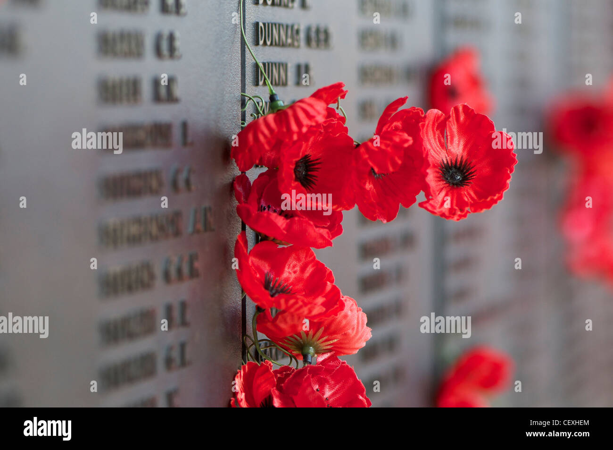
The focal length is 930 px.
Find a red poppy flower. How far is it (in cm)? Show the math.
Pixel: (390, 165)
Opposite edges: (375, 220), (406, 97)
Span in the image = √((406 - 375)² + (220 - 97)²) = 127 px
Actual span ≈ 7.3 cm
Depth = focal length · actual span / span in the image = 930 · 7.3 / 127 = 53.5 cm
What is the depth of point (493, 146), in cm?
54.0
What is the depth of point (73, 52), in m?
0.483
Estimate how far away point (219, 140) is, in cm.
57.0
